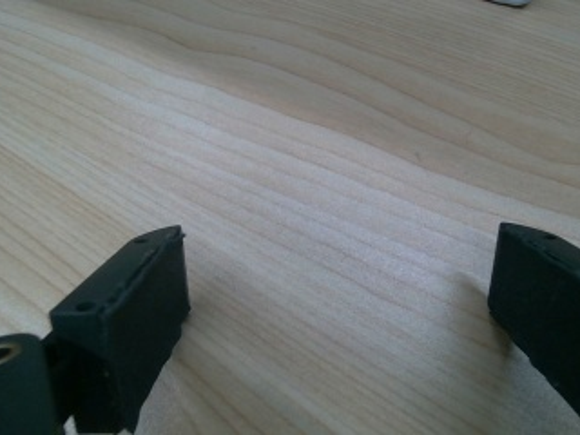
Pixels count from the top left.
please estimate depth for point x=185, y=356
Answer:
0.097 meters.
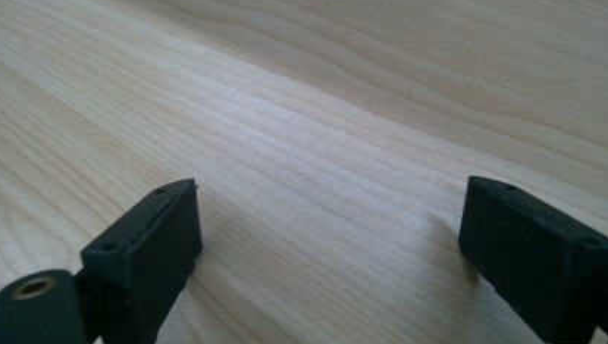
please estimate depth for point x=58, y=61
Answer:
0.139 meters.
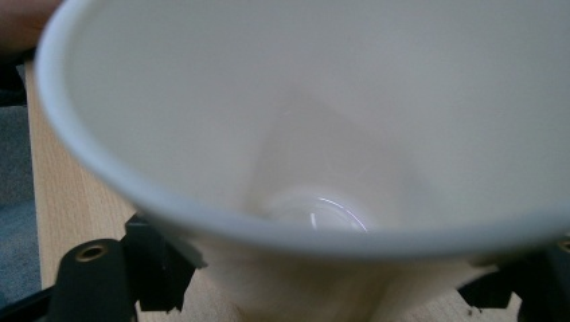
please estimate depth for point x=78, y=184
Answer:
0.146 meters.
